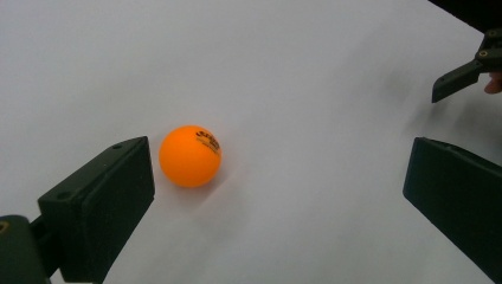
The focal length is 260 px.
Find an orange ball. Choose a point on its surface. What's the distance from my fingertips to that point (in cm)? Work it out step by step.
Where the fingertips would meet: at (274, 146), depth ≈ 11.2 cm
Orange ball: at (191, 155), depth ≈ 15.5 cm
Forward = object depth − fingertip depth = 15.5 − 11.2 = 4.3 cm
Right of the fingertips ≈ -4.6 cm
Down from the fingertips ≈ 0.6 cm
Total distance = √(forward² + right² + down²) = √(4.3² + (-4.6)² + 0.6²) = 6.3 cm
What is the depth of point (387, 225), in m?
0.20
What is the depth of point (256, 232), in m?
0.18
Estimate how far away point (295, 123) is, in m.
0.23
